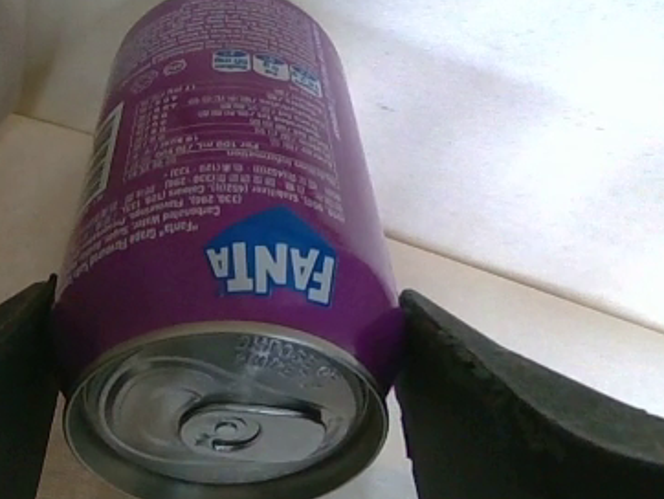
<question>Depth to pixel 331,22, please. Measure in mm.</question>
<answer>196</answer>
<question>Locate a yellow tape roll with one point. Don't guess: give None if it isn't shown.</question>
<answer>None</answer>
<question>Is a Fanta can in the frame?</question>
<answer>yes</answer>
